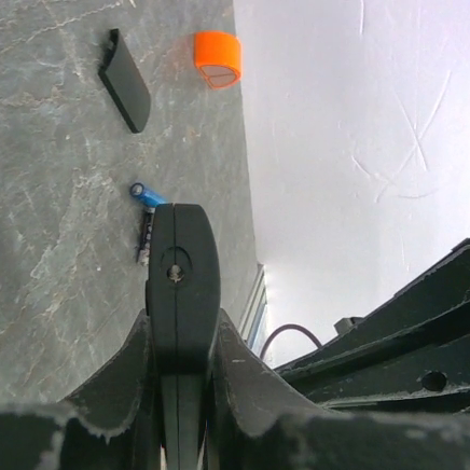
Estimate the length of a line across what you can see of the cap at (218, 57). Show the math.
Actual size ~ 5.9 cm
Opposite edges: (218, 30), (218, 88)
Size in pixels = 88 - 30 = 58 px
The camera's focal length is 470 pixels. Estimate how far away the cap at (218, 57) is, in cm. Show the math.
Depth = focal length * actual size / size in pixels = 470 * 5.9 / 58 = 47.8 cm
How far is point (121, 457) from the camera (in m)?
0.047
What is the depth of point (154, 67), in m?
0.355
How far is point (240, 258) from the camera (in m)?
0.638
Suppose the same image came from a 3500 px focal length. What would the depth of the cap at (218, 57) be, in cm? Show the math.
Depth = focal length * actual size / size in pixels = 3500 * 5.9 / 58 = 356.0 cm
